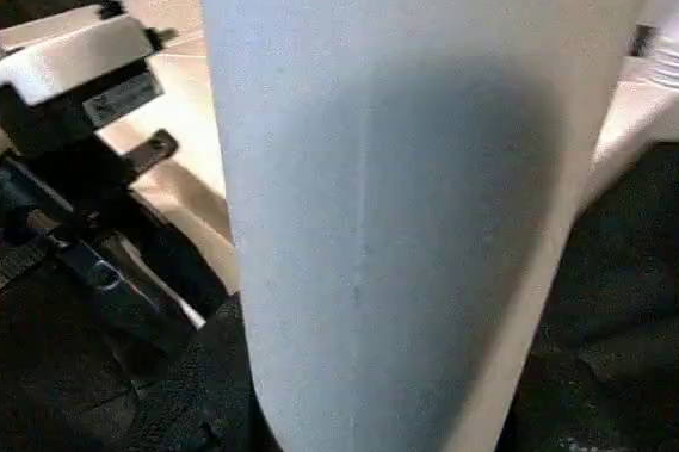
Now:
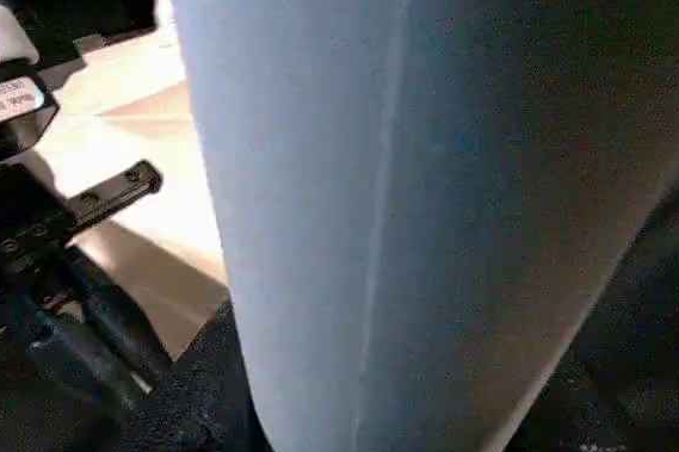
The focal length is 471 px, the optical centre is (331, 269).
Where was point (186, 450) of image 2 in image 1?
on the gripper
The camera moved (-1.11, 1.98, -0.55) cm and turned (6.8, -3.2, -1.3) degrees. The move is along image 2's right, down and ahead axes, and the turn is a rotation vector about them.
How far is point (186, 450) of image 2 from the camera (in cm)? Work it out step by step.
Same point in image 1: it moves with the camera, so can't triangulate
Depth ≈ 6.3 cm
